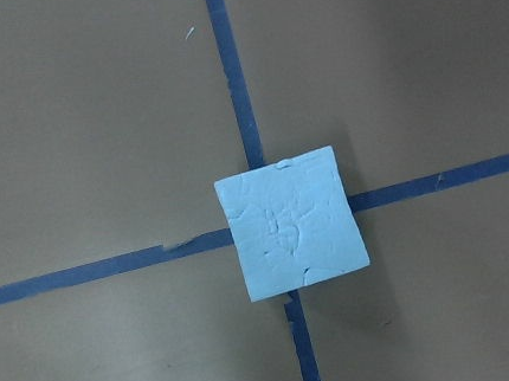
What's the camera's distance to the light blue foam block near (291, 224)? 0.259 m.
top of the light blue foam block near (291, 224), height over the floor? 0.060 m.
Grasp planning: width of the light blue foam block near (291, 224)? 0.056 m.
